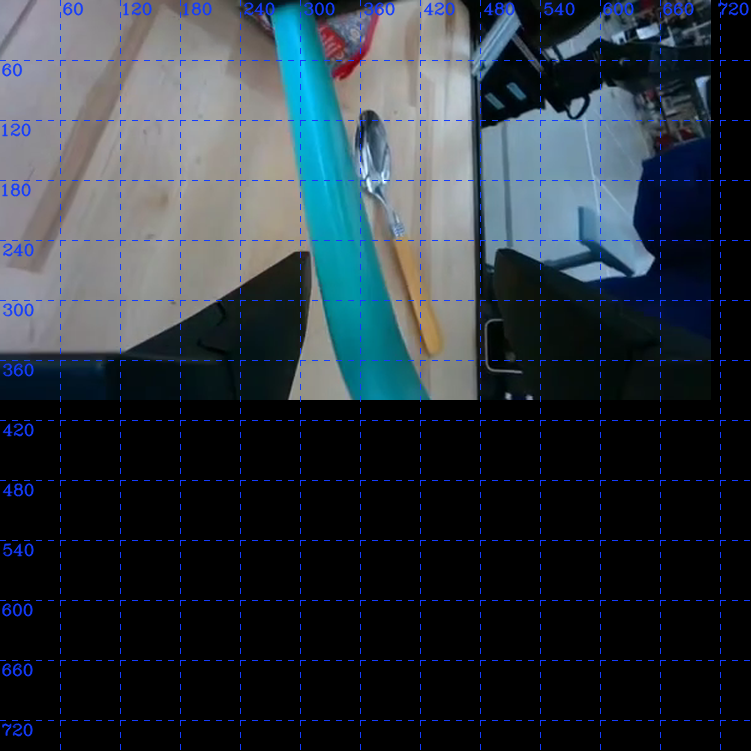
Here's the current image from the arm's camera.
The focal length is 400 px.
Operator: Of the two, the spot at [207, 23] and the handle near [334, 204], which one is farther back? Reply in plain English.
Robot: Of the spot at [207, 23] and the handle near [334, 204], the one farther from the camera is the spot at [207, 23].
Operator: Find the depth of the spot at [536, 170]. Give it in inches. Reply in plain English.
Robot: The distance between the lens and the spot at [536, 170] is 110.8 inches.
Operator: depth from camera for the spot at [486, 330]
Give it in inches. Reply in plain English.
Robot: The depth of the spot at [486, 330] is 13.9 inches.
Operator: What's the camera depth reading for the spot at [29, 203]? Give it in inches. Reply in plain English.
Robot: The camera is separated from the spot at [29, 203] by 6.5 inches.
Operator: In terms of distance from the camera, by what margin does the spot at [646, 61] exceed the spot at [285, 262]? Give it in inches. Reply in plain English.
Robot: Measured from the camera, the spot at [646, 61] sits behind the spot at [285, 262] by 18.0 inches.
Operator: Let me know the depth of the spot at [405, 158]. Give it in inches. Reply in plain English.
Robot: In camera coordinates, the spot at [405, 158] has a depth of 13.8 inches.
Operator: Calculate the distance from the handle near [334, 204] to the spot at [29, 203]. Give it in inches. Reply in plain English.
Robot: The handle near [334, 204] and the spot at [29, 203] are 6.0 inches apart.
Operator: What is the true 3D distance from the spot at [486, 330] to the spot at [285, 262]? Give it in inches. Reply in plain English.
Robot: The spot at [486, 330] and the spot at [285, 262] are 12.0 inches apart.
